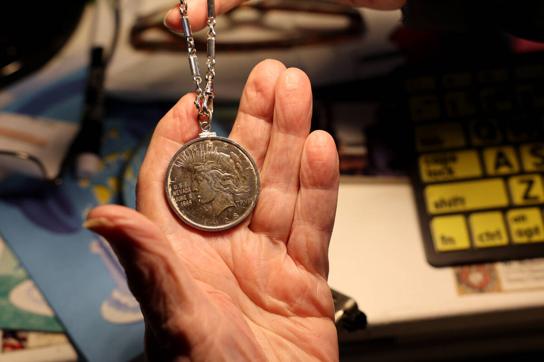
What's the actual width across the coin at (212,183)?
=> Approx. 1.5 in.
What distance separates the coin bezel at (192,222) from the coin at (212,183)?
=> Approx. 0.8 in.
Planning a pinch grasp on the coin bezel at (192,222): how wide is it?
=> Approx. 1.5 in.
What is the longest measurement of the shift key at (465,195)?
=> Approx. 1.6 in.
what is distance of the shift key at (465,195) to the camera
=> Approx. 10.1 in.
